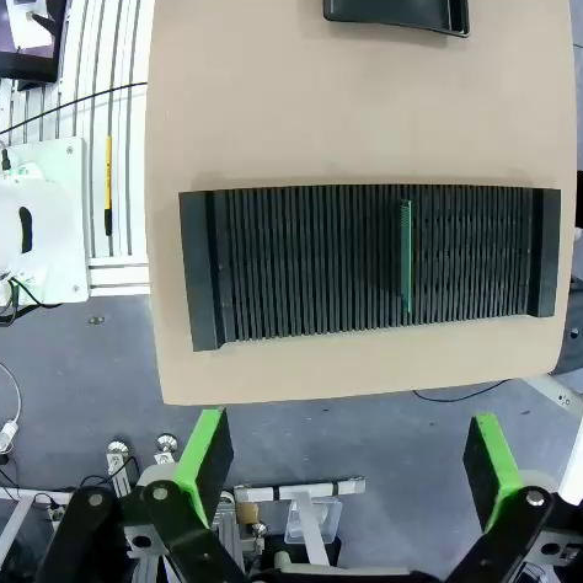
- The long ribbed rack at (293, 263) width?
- about 17.9 centimetres
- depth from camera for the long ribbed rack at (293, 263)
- about 50.6 centimetres
